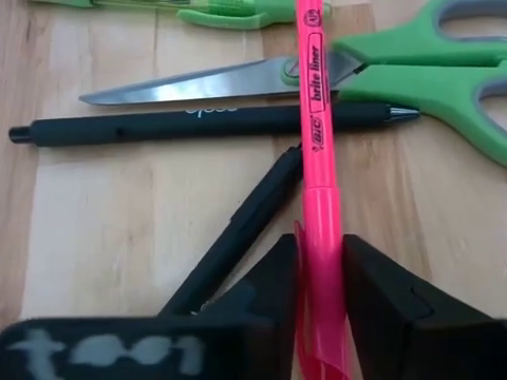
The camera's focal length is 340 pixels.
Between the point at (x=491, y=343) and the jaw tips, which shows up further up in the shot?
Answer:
The jaw tips
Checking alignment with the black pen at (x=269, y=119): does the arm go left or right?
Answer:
Left
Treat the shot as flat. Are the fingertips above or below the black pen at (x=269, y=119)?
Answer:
Below
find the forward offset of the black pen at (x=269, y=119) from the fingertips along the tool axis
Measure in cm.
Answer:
About 2.4 cm
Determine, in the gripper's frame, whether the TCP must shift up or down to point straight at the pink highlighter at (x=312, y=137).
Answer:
Up
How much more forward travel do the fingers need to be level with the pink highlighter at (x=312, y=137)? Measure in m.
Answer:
About 0.008 m
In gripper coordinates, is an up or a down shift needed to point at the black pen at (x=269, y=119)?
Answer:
Up
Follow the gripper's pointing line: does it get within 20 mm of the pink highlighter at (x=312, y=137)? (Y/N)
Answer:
N
